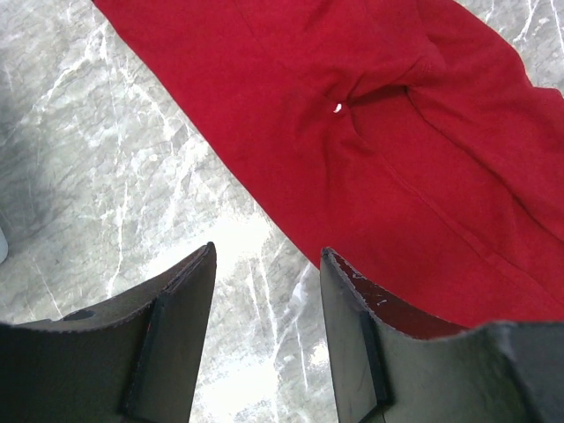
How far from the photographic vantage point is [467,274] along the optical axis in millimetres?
287

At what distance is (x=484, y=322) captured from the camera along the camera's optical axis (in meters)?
0.283

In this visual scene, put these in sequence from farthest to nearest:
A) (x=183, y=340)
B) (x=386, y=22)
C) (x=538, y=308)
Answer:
(x=386, y=22), (x=538, y=308), (x=183, y=340)

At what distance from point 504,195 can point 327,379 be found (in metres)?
0.218

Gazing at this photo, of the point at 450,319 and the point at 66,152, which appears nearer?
the point at 450,319

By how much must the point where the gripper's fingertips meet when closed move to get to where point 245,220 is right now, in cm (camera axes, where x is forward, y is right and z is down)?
(15.8, -2.5, -1.1)

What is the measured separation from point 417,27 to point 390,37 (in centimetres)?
2.5

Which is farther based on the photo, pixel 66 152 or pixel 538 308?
pixel 66 152

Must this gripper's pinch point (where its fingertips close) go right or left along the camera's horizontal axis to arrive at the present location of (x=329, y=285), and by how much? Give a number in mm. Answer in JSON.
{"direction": "right", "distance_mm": 24}

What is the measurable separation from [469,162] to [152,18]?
1.039 feet

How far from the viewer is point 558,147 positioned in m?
0.293

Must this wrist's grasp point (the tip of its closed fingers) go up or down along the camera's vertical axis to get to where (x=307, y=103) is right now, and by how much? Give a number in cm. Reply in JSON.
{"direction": "up", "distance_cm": 11.4}

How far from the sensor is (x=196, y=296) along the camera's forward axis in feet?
0.384

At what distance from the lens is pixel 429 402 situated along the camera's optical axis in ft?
0.161

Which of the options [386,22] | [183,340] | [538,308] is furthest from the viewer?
[386,22]

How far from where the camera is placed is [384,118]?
0.304m

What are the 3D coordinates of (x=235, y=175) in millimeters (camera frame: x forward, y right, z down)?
(304, -40, -33)

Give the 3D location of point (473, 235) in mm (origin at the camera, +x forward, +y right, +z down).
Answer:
(290, 163, 19)

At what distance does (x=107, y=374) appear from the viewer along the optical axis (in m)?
0.060

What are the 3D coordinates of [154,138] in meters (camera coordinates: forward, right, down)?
(0.318, -0.116, -0.069)

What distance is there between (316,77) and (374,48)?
58 mm

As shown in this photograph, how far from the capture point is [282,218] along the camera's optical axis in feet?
0.978

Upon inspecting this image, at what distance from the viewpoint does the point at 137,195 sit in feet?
1.027

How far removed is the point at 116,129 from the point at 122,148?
0.020 m

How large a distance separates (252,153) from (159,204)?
0.096m

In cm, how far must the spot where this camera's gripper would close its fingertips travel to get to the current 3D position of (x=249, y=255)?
15.7
